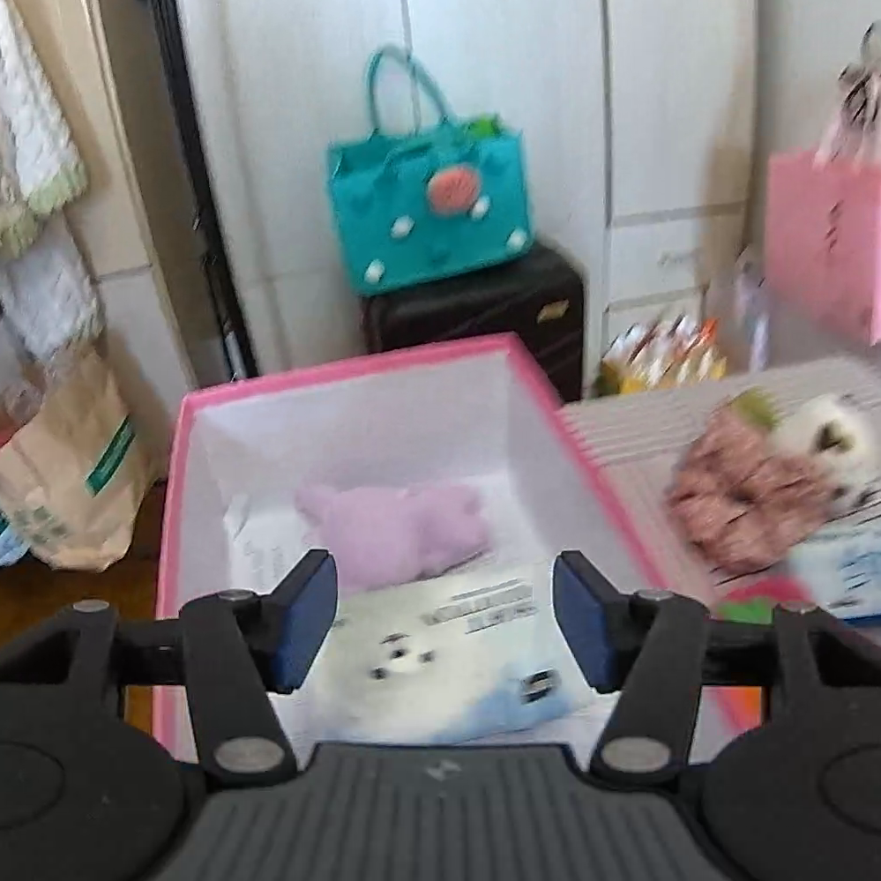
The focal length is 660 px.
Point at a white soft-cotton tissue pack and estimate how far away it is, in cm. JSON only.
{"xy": [435, 658], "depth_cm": 31.8}
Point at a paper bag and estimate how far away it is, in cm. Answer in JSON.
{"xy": [69, 468], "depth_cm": 98.3}
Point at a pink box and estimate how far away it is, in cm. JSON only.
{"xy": [347, 376], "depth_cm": 39.2}
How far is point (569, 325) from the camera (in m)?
1.063
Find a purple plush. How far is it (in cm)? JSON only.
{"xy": [395, 521], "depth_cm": 38.3}
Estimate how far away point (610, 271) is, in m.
1.289
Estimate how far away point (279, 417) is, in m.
0.397
